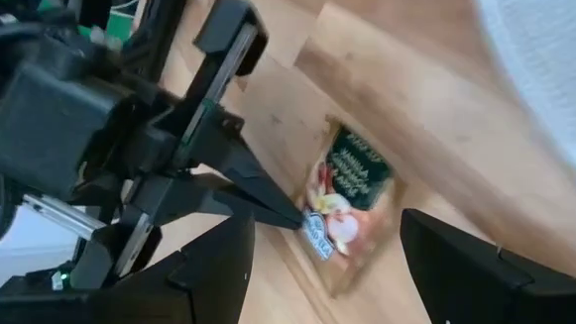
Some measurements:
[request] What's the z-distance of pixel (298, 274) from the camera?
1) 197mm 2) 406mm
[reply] 1
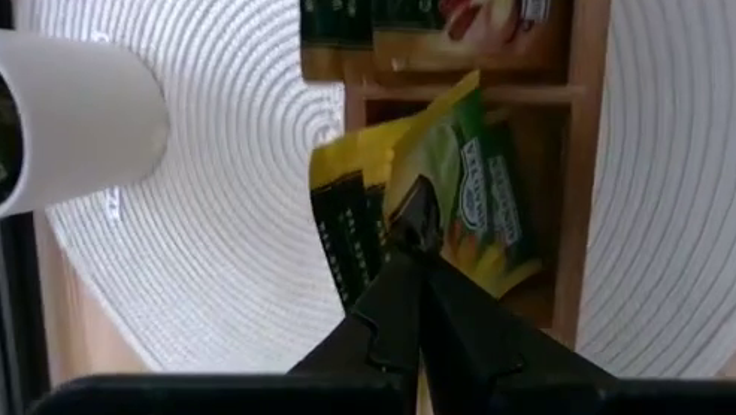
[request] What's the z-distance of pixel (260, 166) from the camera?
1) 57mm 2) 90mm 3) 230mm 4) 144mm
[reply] 3
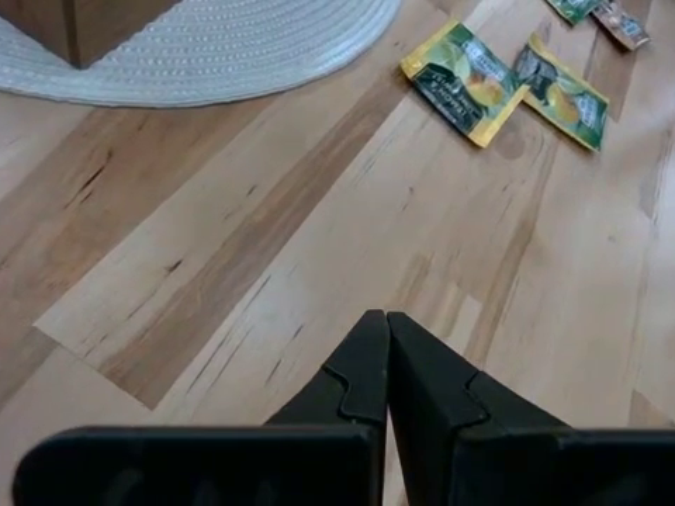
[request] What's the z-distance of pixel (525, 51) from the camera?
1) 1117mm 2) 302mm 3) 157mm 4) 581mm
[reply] 2
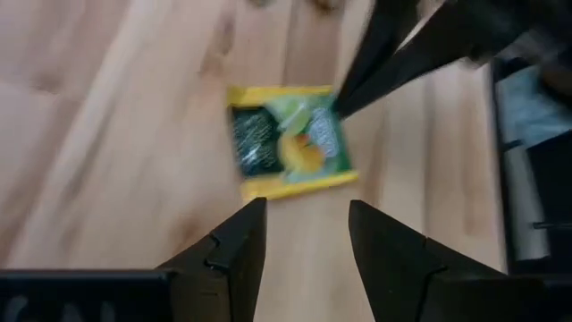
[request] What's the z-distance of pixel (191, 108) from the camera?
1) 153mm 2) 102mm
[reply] 1
